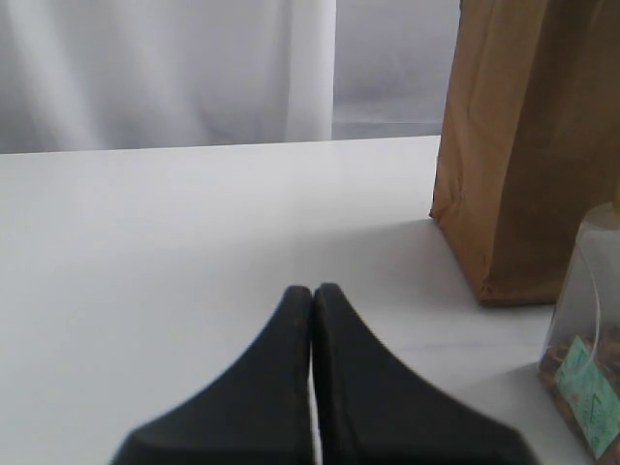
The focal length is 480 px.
greater camera distance (point <181, 381>, point <579, 40>) = point <181, 381>
estimated 3D distance, point <181, 381> to point <514, 256> = 25.0 cm
camera depth of point <293, 62> = 65.5 cm
point <352, 401> → point <16, 205> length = 57.6 cm
more remote of point <16, 205> and point <514, 256> = point <16, 205>
point <352, 401> depth estimate = 6.6 cm
